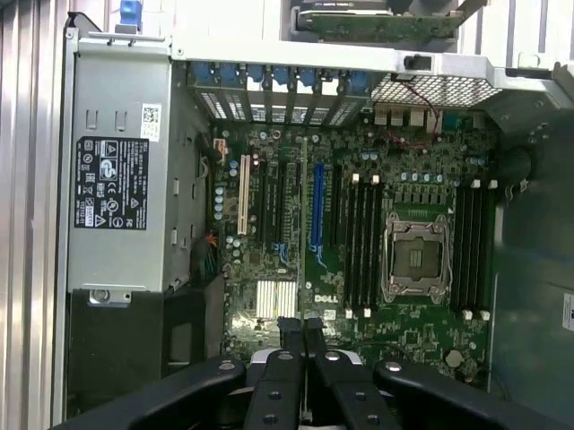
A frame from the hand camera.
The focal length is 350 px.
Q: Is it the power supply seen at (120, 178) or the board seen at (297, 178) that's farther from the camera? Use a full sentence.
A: Measured from the camera, the farther of the power supply seen at (120, 178) and the board seen at (297, 178) is the board.
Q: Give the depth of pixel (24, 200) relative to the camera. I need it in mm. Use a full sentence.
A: Measured from the camera, pixel (24, 200) is 397 millimeters away.
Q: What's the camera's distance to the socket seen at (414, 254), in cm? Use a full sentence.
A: From the viewpoint of this photo, the socket seen at (414, 254) is 39.9 centimeters away.
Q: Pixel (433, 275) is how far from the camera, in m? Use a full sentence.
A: Along the camera's viewing axis, pixel (433, 275) is 0.401 meters out.
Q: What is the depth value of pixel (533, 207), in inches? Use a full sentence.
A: In camera coordinates, pixel (533, 207) has a depth of 13.6 inches.
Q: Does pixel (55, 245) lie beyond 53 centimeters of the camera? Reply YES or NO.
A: NO
